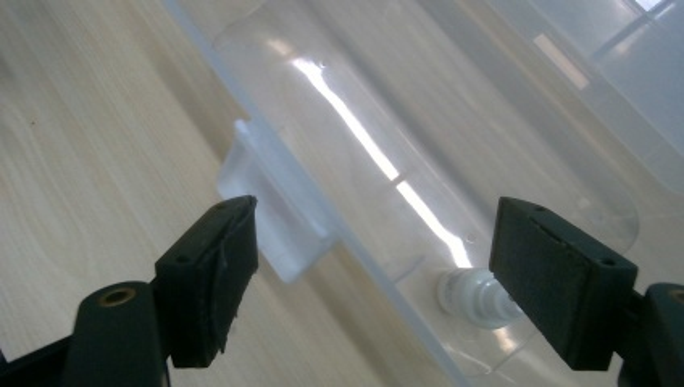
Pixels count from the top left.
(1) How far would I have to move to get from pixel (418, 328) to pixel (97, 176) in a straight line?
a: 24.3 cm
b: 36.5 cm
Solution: a
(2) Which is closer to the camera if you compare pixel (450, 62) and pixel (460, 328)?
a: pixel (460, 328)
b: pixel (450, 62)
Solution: a
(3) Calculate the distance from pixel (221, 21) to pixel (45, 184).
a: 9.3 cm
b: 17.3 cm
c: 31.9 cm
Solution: b
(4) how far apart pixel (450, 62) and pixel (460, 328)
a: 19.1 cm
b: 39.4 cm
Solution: a
